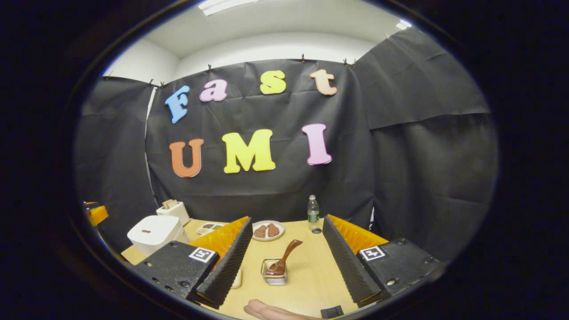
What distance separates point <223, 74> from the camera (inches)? Roughly 32.9 inches
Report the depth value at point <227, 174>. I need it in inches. Roughly 35.2 inches
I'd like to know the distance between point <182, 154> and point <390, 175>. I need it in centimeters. Roughly 145.9 centimeters
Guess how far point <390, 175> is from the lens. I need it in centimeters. Roughly 74.8 centimeters
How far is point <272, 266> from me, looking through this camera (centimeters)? Roughly 33.8 centimeters
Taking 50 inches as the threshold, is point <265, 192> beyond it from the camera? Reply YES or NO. NO
